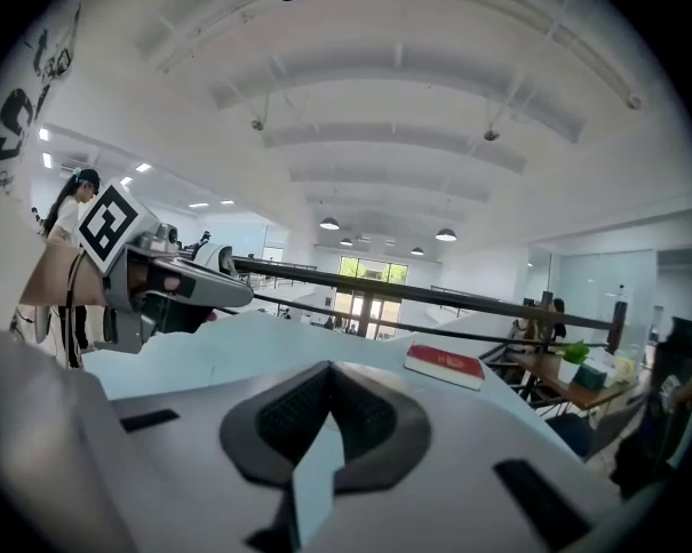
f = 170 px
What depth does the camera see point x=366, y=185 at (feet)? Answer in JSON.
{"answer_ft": 14.9}

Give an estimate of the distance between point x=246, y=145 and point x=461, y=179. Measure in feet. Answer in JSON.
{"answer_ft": 16.8}

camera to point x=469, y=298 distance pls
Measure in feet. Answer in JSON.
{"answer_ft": 3.0}

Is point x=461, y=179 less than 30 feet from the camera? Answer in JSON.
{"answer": true}

